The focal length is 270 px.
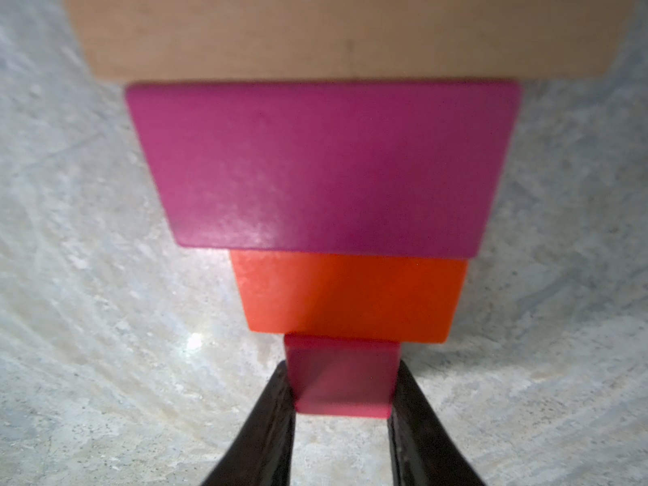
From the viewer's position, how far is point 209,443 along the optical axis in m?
0.127

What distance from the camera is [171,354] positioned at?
0.326ft

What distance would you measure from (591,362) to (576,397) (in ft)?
0.057

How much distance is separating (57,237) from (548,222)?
0.129 m

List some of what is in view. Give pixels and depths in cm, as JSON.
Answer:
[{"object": "small crimson cube", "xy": [344, 386], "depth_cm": 8.2}]

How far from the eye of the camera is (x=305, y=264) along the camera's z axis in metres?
0.066

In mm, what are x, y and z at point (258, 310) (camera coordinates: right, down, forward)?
(-17, 17, 75)

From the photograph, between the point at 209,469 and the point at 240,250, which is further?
the point at 209,469

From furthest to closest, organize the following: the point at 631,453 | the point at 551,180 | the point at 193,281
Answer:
1. the point at 631,453
2. the point at 193,281
3. the point at 551,180

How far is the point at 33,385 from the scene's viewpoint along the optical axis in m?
0.115

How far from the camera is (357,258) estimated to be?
0.064 meters

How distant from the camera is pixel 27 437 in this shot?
0.446 feet

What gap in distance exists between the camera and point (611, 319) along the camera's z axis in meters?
0.076

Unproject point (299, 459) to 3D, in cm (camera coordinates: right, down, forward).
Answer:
(-1.1, 9.3, 12.7)

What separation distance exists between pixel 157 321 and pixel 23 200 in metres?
0.045

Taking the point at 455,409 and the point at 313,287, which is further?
the point at 455,409

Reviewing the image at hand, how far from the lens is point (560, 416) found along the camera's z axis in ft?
0.322

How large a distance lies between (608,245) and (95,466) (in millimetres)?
229
